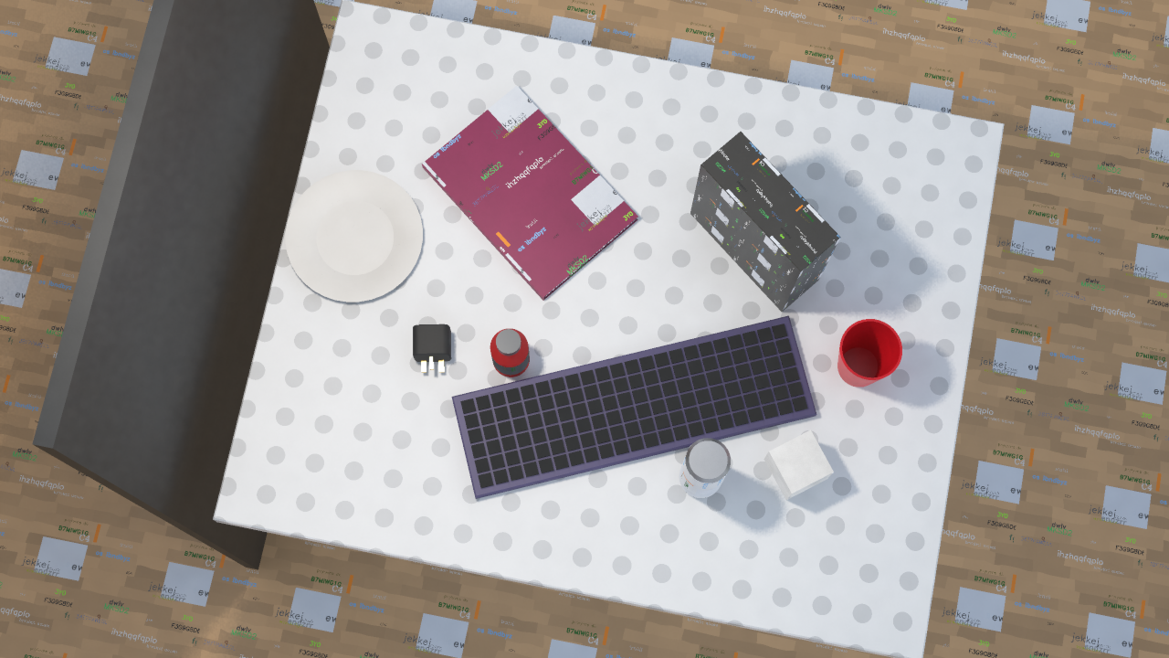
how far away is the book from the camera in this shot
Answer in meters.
2.28
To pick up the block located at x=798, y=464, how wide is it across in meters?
0.07
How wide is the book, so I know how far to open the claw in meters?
0.16
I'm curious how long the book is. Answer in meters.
0.24
